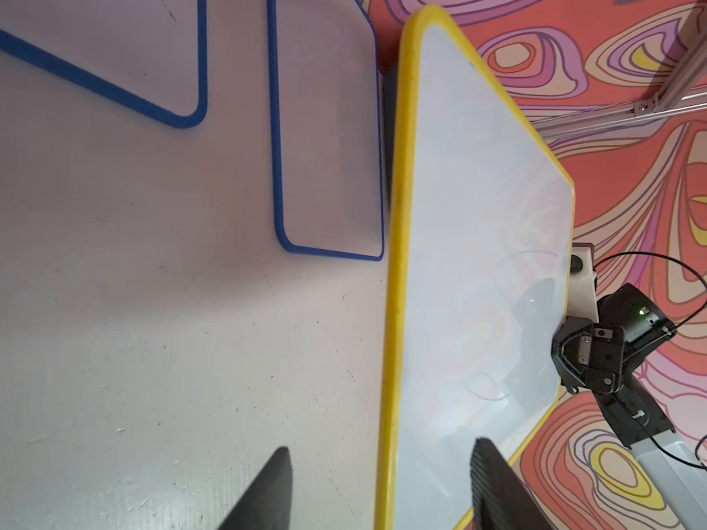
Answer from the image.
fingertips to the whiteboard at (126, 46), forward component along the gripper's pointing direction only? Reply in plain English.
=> 13.5 centimeters ahead.
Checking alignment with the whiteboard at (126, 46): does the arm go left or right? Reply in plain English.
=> The whiteboard at (126, 46)? left.
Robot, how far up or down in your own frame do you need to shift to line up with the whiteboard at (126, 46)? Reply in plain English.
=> Go 11.4 centimeters up.
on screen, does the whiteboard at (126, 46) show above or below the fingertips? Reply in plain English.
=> The whiteboard at (126, 46) appears above the fingertips in the picture.
